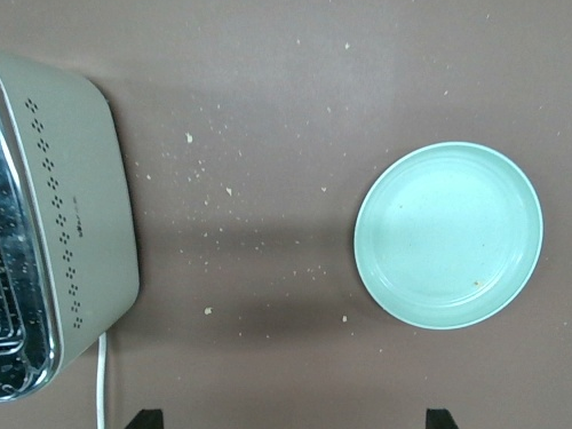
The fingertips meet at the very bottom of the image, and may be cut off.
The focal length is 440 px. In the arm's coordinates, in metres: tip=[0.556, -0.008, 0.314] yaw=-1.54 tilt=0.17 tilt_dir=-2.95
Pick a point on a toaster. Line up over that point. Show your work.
Toaster: pixel (47, 254)
Where the gripper would land: (305, 232)
Error right in the image ~ -0.172 m
Error up in the image ~ 0.027 m (as if seen from straight overhead; perspective puts the point's pixel below the landing spot)
Image right, in the arm's axes = (cos(yaw), sin(yaw)) = (cos(-1.54), sin(-1.54)) = (0.031, -1.000)
Image up, in the arm's axes = (-sin(yaw), cos(yaw)) = (1.000, 0.031)
Move = error right * image right + error up * image up = -0.172 * (0.031, -1.000) + 0.027 * (1.000, 0.031) = (0.022, 0.173) m
Goal = tip + move = (0.556, -0.008) + (0.022, 0.173) = (0.578, 0.165) m
Length of the move = sqrt(0.022**2 + 0.173**2) = 0.174 m
Lined up before the move (within 0.02 m)? 0.174 >= 0.02, so no
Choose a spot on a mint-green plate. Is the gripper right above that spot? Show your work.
Mint-green plate: pixel (451, 225)
Where the gripper would land: (305, 232)
Error right in the image ~ 0.156 m
Error up in the image ~ 0.002 m
Image right, in the arm's axes = (cos(yaw), sin(yaw)) = (cos(-1.54), sin(-1.54)) = (0.031, -1.000)
Image up, in the arm's axes = (-sin(yaw), cos(yaw)) = (1.000, 0.031)
Move = error right * image right + error up * image up = 0.156 * (0.031, -1.000) + 0.002 * (1.000, 0.031) = (0.007, -0.156) m
Goal = tip + move = (0.556, -0.008) + (0.007, -0.156) = (0.563, -0.164) m
Length of the move = sqrt(0.007**2 + (-0.156)**2) = 0.156 m
Lined up (within 0.02 m)? 0.156 >= 0.02, so no
